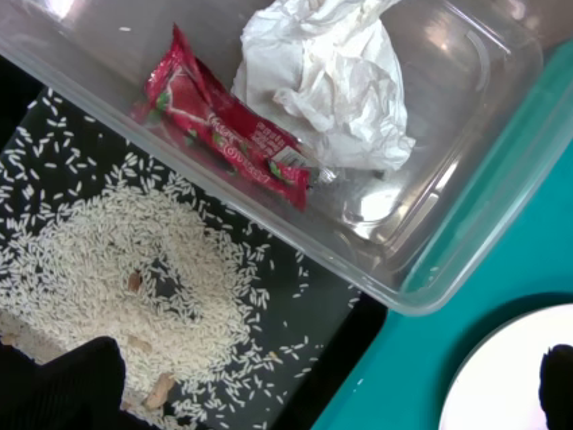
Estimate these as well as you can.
<question>In this picture, how far from the camera is the point at (204,290)? Tell me briefly.</question>
<answer>Along the camera's viewing axis, the point at (204,290) is 30.2 cm out.</answer>
<question>Between the point at (231,74) and the point at (11,123), what's the distance? Tell me briefly.</question>
<answer>The distance separating the point at (231,74) and the point at (11,123) is roughly 14.1 cm.</answer>
<question>does the point at (19,426) sit closer to the lens than the point at (231,74) does
Reply YES or NO.</question>
<answer>YES</answer>
<question>Depth estimate for the point at (11,123), please. Tell me briefly.</question>
<answer>In this image, the depth of the point at (11,123) is roughly 29.2 cm.</answer>
